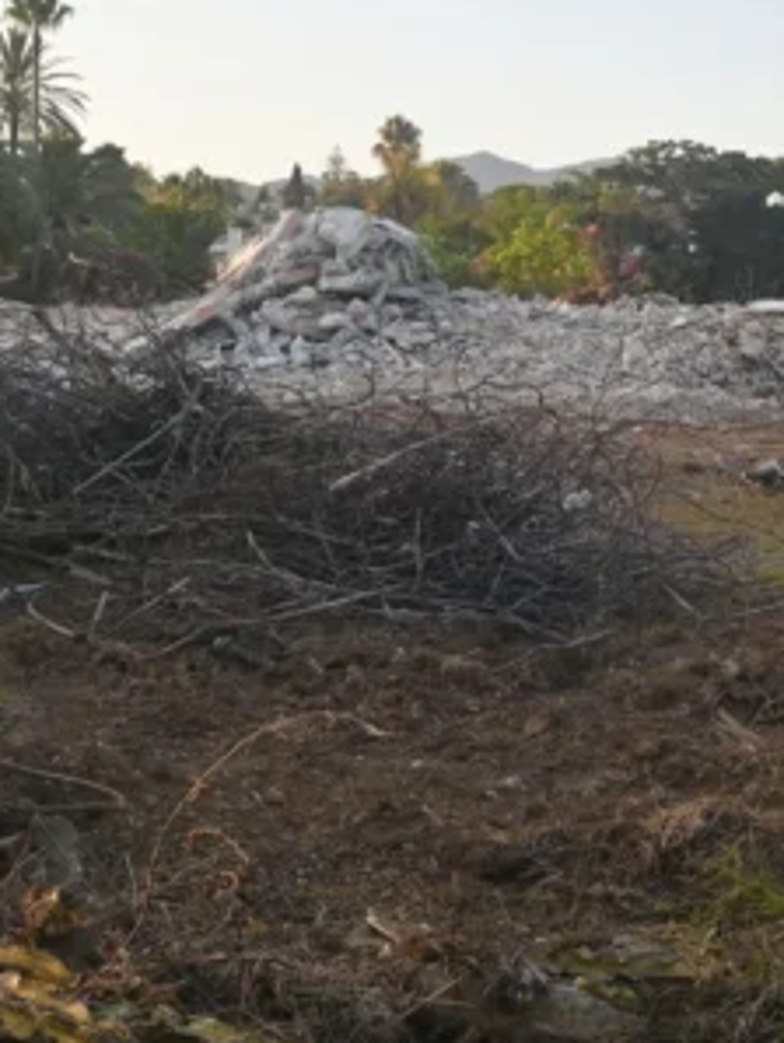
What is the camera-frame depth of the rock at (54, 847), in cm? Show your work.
Edge pixels: (49, 813), (67, 890)
Real span across the line of sight ≈ 17.8 cm
Span in the image = sqrt((67 - 49)^2 + (890 - 813)^2) = 79 px
Focal length ≈ 1870 px
Distance from the camera = focal length * real span / span in the image = 1870 * 17.8 / 79 = 421.3 cm
